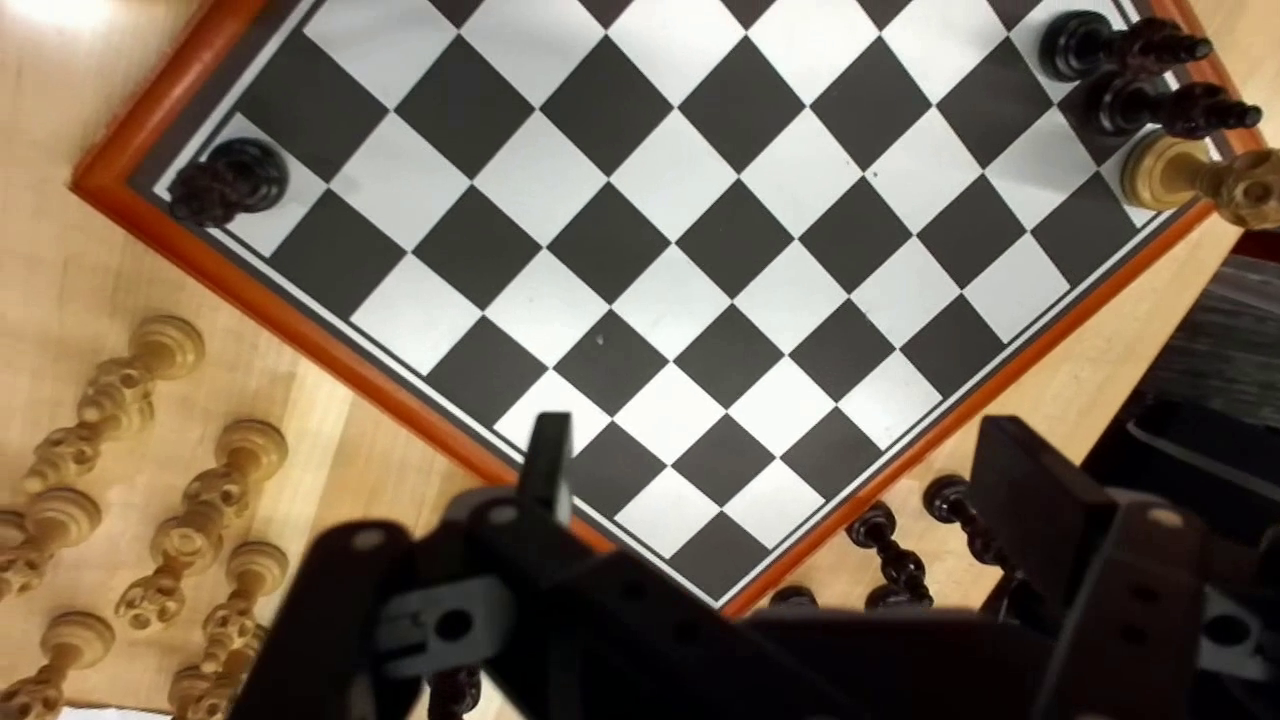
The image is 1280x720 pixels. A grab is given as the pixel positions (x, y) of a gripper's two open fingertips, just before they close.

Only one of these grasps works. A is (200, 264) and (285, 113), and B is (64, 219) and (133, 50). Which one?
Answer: A

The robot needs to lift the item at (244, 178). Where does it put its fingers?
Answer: [[192, 98], [270, 262]]

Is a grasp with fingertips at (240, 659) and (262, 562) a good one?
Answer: Yes

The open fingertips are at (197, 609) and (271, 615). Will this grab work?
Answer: Yes

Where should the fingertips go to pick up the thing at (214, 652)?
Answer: [[203, 561], [267, 656]]

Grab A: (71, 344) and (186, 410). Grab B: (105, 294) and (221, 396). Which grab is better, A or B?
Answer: A

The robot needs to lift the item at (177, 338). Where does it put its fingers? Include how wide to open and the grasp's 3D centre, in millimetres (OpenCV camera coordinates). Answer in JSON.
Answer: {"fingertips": [[94, 324], [173, 421]], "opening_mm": 47, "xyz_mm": [-199, 6, 289]}

